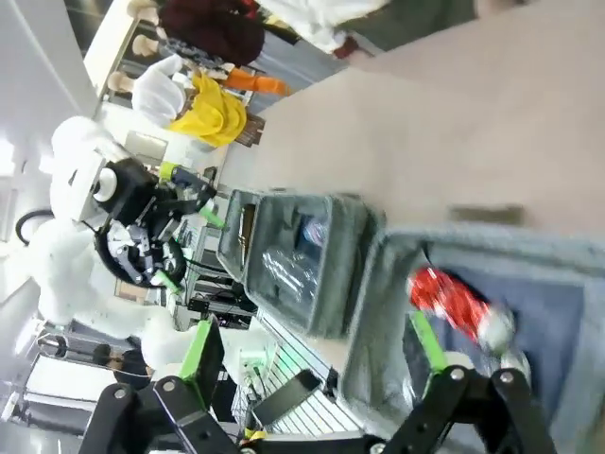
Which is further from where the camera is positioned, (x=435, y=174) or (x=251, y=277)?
(x=251, y=277)

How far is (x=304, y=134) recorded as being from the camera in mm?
869

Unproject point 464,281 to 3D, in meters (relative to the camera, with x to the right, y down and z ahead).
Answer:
(0.188, 0.055, 0.369)

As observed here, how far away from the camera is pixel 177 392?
0.09 meters

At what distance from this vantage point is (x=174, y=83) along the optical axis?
2.19 metres

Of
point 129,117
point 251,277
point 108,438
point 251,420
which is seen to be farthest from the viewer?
point 129,117

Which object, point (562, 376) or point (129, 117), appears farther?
point (129, 117)

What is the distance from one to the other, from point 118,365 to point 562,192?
113.68 inches

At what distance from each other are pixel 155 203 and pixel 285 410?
0.51 meters

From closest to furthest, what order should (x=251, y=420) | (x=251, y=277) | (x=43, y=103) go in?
(x=251, y=277), (x=251, y=420), (x=43, y=103)

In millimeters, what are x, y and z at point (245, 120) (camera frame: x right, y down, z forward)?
(-429, -834, 2412)

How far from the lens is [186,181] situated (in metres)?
0.41

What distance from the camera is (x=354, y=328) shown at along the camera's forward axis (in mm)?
406

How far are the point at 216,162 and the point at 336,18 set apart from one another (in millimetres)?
1966

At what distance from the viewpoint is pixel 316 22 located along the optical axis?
0.59m

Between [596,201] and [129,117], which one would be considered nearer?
[596,201]

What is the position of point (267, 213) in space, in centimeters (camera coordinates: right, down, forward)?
(-7.9, -4.5, 73.5)

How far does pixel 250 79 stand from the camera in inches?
99.90

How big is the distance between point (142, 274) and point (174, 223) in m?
0.08

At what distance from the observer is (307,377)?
72.2 cm

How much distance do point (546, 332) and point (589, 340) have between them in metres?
0.05

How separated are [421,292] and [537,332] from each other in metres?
0.14

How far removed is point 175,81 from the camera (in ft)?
7.29
